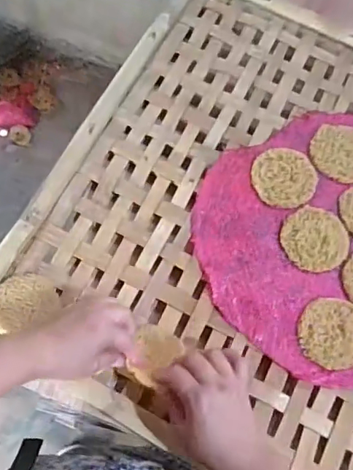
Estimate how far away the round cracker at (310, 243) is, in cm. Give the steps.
Edges: (279, 239), (349, 239)
Actual size ~ 8.4 cm
Size in pixels = 349 - 279 = 70 px
Focal length ~ 510 px
Distance = focal length * actual size / size in pixels = 510 * 8.4 / 70 = 61.2 cm
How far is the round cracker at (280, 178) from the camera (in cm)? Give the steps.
Edges: (250, 178), (318, 178)
Actual size ~ 8.4 cm
Size in pixels = 318 - 250 = 68 px
Distance = focal length * actual size / size in pixels = 510 * 8.4 / 68 = 63.0 cm
